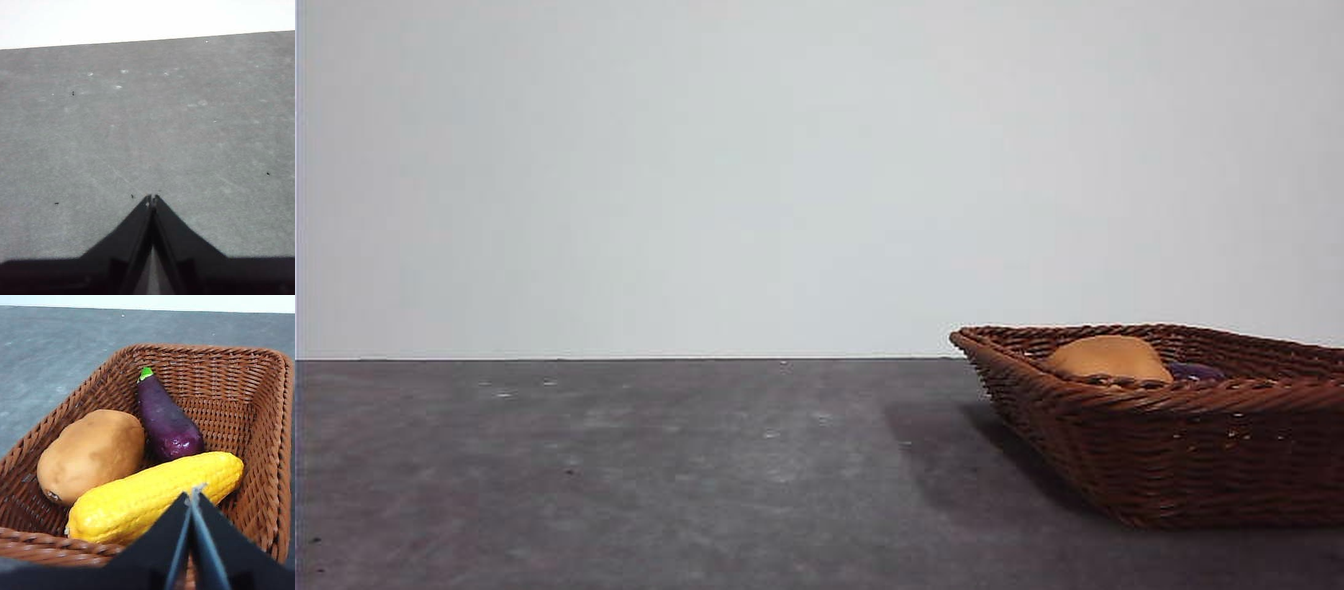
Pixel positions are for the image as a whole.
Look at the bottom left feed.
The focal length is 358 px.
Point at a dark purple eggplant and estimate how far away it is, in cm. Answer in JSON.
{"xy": [165, 425], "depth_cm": 29.3}
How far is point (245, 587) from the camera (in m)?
0.061
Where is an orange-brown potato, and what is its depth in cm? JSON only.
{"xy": [89, 454], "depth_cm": 24.3}
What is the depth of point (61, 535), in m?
0.262
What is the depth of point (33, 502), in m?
0.254
